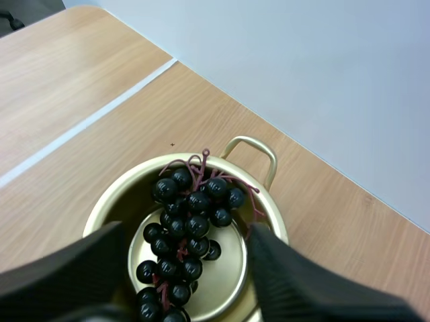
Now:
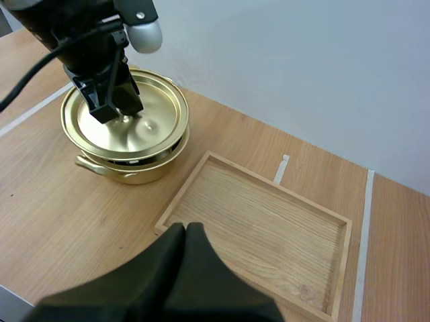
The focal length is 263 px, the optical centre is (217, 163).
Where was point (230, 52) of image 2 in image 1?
[389, 105]
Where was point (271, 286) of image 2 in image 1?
out of view
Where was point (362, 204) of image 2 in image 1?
out of view
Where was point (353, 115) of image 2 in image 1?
out of view
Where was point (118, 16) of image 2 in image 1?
out of view
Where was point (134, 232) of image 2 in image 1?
out of view
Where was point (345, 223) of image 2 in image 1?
out of view
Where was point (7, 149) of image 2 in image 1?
[5, 215]
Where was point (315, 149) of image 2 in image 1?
out of view
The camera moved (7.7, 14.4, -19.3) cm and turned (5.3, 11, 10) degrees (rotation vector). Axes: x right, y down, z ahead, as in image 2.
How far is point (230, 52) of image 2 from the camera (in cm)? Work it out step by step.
Match in image 1: (389, 105)
Lens distortion: small
With the camera's turn undone = (389, 105) rotated by (-5.3, -11, -10) degrees = (313, 113)
Shift in x = 313 - 230 = 83 px
Pixels from centre = 313 - 217 = 96 px
Depth = (focal length * move right - pixels from centre * move ahead) / shift = (263 * 7.7 - 96 * (-19.3)) / 83 = (2025.1 - (-1852.8)) / 83 = 3877.9 / 83 = 46.7 cm
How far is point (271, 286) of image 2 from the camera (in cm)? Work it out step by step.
Match in image 1: out of view, so can't triangulate
Depth by eye ~ 33.4 cm
